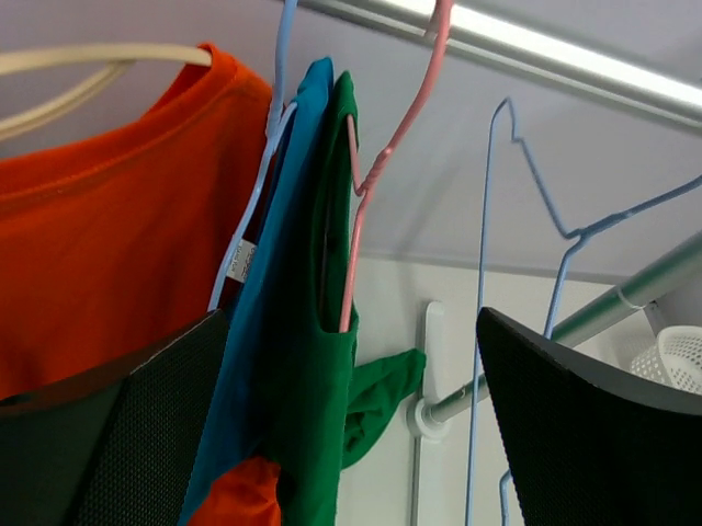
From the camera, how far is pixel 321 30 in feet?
1.344

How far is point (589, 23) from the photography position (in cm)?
42.6

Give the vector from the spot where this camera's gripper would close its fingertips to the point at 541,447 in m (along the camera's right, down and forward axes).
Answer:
(0.045, 0.024, -0.052)

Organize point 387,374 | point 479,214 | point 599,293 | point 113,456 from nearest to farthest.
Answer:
point 113,456 → point 387,374 → point 479,214 → point 599,293

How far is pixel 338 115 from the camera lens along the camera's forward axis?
12.26 inches

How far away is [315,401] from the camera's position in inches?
8.75

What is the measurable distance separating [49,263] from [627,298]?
36.8cm

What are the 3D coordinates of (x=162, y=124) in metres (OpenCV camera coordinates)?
(-0.113, -0.084, 0.251)

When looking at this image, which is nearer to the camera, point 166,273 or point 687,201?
point 166,273

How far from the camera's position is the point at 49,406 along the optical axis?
6.8 cm

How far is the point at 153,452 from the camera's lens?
0.095 m

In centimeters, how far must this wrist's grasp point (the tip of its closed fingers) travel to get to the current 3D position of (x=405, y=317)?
54.9

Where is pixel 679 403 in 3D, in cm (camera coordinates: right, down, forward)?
(5.2, 2.2, 6.8)

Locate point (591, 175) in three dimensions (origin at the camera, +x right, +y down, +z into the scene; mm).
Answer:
(346, -132, 621)

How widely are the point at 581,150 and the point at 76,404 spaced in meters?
0.642

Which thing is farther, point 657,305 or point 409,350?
point 657,305

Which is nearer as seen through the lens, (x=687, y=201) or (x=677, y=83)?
(x=677, y=83)

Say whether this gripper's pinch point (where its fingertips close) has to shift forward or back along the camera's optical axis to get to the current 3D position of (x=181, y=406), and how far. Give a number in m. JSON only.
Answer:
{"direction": "back", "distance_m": 0.039}

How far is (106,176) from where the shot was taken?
24.5 cm

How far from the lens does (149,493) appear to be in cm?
9.3

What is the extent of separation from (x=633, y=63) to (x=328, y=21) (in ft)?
1.051

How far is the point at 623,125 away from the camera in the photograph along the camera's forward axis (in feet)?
1.783

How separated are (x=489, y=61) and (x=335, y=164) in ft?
0.569

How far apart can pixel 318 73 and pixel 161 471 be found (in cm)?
30.4

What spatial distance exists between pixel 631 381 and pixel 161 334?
0.379 metres

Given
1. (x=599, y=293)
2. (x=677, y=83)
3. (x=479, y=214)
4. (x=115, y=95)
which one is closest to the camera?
(x=677, y=83)

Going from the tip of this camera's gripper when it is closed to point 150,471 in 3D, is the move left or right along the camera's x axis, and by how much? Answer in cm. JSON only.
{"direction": "left", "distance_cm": 4.3}
